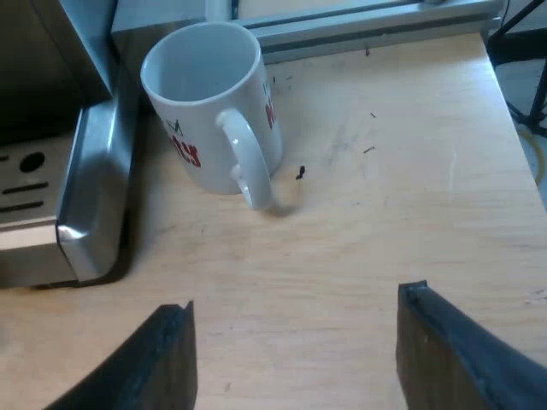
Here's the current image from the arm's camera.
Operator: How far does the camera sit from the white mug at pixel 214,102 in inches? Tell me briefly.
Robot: It's 12.6 inches away.
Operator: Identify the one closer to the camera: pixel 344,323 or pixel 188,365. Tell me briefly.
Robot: Closer: pixel 188,365
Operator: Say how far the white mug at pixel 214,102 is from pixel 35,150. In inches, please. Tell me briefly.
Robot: Estimated: 5.8 inches.
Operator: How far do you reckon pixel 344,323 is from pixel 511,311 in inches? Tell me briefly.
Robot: ~3.9 inches
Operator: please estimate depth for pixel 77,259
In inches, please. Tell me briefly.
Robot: Around 13.5 inches.
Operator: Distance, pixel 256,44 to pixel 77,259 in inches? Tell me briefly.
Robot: The distance is about 7.2 inches.
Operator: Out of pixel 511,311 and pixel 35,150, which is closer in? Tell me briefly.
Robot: Pixel 511,311, by the look of it.
